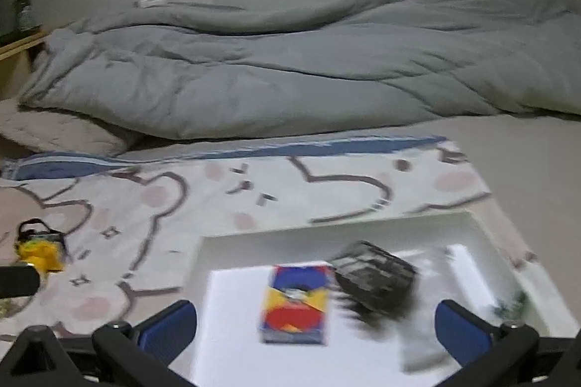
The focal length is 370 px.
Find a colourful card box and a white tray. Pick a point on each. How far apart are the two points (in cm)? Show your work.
Colourful card box: at (294, 309), depth ≈ 34.3 cm
White tray: at (475, 230), depth ≈ 39.8 cm
Difference in the image plane ≈ 21.3 cm
Depth difference = 39.8 - 34.3 = 5.5 cm
Straight-line distance = √(difference in the image plane² + depth difference²) = √(21.3² + 5.5²) = 22.0 cm
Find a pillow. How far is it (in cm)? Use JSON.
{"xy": [47, 133], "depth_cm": 64.5}
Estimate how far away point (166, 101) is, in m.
0.730
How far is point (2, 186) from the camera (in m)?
0.587
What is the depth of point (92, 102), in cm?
67.8
